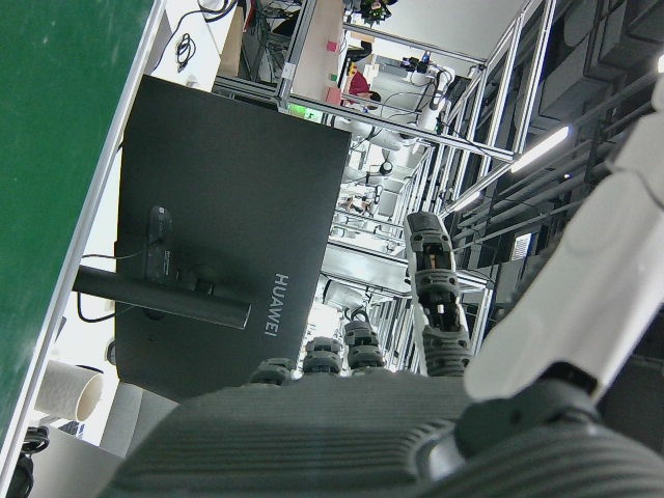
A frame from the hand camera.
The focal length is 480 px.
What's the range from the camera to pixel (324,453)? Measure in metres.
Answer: About 0.076m.
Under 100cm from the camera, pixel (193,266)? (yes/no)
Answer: Yes.
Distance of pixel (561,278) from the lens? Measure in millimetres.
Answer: About 75mm.
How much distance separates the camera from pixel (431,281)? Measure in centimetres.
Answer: About 18.4cm.
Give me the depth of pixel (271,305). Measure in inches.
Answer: About 27.9in.
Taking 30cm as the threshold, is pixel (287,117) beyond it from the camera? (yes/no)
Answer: Yes.
